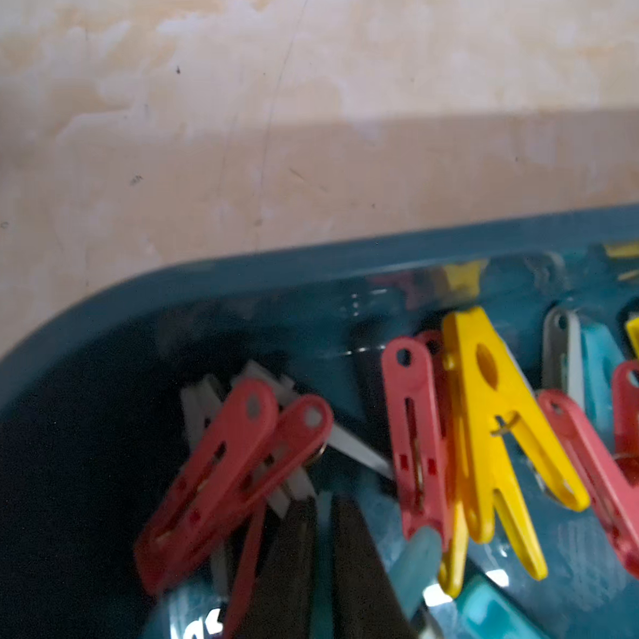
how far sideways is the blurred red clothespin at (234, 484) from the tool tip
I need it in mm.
20 millimeters to the left or so.
